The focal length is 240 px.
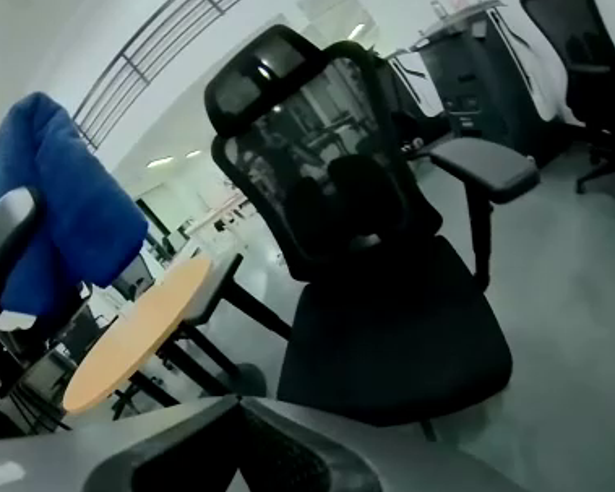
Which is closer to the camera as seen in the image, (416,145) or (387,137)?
(387,137)

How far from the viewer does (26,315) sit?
0.097 m

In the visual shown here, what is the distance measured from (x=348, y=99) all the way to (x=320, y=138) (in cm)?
12.2

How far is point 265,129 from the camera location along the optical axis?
0.672 meters

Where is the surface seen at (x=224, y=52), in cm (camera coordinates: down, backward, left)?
(-274.3, -287.6, 98.9)

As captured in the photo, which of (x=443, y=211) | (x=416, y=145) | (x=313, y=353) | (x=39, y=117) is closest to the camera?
(x=39, y=117)

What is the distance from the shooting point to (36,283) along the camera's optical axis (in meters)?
0.101

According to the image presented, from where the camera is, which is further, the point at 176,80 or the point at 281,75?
the point at 176,80

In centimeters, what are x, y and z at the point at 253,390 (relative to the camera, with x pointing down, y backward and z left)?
(82.5, -123.3, 27.5)

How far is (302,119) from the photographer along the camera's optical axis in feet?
2.117

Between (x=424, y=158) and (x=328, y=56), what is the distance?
92.54 inches

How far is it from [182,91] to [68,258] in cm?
402.0

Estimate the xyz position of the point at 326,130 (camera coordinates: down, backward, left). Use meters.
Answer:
(-0.304, -0.642, -0.059)

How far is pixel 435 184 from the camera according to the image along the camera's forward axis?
2.040 meters

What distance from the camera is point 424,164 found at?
241.7 cm

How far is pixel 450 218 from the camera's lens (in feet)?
5.287

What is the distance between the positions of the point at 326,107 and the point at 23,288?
69.6 cm

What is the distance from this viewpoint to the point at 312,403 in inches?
18.44

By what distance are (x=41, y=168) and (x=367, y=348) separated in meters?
0.591

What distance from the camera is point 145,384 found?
37.58 inches

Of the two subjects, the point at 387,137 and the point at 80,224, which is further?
the point at 387,137

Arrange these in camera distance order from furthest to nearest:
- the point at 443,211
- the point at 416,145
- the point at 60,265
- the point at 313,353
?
the point at 416,145 > the point at 443,211 > the point at 313,353 > the point at 60,265

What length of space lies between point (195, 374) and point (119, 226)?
996mm
